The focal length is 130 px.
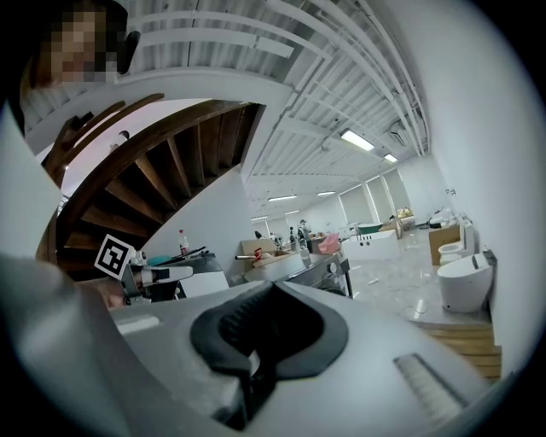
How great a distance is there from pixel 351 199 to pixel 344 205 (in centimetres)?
46.4

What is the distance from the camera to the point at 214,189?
2021mm

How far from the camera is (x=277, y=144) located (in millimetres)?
2192

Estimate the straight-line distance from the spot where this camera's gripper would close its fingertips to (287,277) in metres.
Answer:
0.647

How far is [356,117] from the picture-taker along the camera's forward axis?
1686 mm

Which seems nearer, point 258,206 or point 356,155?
point 356,155

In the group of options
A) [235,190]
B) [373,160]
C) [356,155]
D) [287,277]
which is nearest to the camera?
[287,277]

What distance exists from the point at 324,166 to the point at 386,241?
273.6 cm

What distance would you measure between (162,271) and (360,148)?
12.114 ft

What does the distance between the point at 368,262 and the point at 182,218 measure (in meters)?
4.335

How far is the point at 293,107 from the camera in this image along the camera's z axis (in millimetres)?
1149

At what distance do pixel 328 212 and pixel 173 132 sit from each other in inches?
259.16

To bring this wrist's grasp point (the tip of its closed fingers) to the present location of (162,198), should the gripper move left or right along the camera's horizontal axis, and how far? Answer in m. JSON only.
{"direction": "left", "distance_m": 1.242}

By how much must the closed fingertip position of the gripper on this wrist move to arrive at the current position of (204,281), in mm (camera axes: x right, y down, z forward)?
(-355, 283, 491)

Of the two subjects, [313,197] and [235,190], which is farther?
[313,197]

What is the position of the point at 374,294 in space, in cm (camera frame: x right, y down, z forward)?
(171.3, 126.9, 161.8)

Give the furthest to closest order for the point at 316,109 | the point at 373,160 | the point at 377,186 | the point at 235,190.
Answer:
the point at 377,186 → the point at 373,160 → the point at 235,190 → the point at 316,109

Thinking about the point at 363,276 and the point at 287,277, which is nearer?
the point at 287,277

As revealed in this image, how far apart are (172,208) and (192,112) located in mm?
1319

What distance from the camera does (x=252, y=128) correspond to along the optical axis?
1514 mm

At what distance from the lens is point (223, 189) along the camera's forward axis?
2.112m

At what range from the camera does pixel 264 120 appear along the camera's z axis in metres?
1.317

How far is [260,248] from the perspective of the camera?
5.221ft

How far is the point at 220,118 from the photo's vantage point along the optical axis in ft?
3.305

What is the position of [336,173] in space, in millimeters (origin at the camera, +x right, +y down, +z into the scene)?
(2394, -1658, 4361)

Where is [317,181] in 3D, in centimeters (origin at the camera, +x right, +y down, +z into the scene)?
(172.2, -139.3, 461.8)

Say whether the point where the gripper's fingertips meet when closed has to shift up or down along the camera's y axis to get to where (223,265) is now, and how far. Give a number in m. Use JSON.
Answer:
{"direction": "down", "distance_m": 0.684}
